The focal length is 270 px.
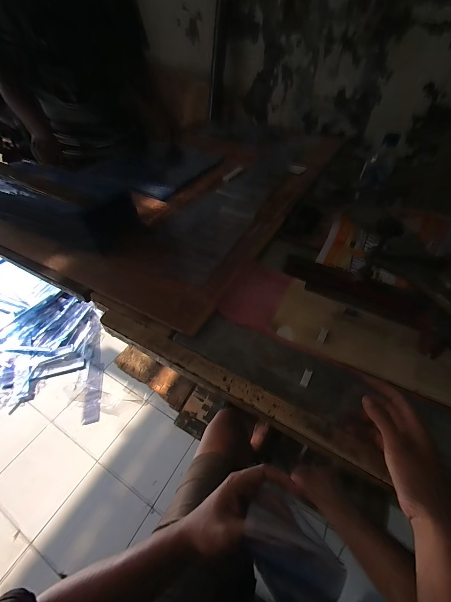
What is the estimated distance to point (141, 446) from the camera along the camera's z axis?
3.893 ft

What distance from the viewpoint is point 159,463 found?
1137mm

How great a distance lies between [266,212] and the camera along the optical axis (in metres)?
0.77

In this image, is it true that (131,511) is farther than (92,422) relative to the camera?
No

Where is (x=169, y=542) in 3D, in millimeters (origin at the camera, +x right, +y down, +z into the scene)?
(-68, 296, 328)

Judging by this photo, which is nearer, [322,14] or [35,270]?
[35,270]

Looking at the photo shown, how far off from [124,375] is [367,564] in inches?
47.63

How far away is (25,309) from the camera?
167.4cm

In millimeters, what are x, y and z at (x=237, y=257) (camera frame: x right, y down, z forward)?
(28, -105, 640)

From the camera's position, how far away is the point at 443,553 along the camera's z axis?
0.869 feet

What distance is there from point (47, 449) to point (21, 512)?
22.0 centimetres

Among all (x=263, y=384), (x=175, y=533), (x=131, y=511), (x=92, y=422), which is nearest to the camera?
(x=175, y=533)

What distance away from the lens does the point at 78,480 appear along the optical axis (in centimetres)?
110.5

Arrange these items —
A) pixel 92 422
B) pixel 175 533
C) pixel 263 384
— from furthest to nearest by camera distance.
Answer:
pixel 92 422, pixel 263 384, pixel 175 533

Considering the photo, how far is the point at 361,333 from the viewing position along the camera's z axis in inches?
19.85

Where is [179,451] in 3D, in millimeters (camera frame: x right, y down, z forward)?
(-199, 657, 1164)

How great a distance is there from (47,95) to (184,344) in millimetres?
1126

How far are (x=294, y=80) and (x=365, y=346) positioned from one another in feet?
5.45

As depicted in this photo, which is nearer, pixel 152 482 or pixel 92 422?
pixel 152 482

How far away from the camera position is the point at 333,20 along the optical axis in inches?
49.62

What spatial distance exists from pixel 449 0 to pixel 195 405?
200.1 cm

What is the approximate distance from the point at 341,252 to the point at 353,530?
649 millimetres

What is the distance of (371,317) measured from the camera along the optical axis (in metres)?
0.54
